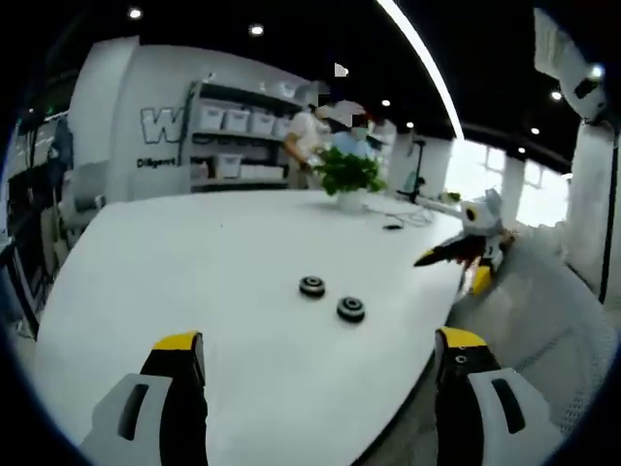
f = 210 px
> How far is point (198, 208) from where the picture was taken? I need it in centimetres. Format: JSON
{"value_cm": 56.1}
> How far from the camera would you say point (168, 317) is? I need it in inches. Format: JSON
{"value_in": 7.7}
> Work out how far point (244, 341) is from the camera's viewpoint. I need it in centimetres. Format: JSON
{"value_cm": 20.1}
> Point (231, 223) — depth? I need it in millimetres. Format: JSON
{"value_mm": 491}
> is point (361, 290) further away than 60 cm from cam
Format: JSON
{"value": false}
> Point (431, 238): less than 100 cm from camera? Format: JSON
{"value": true}
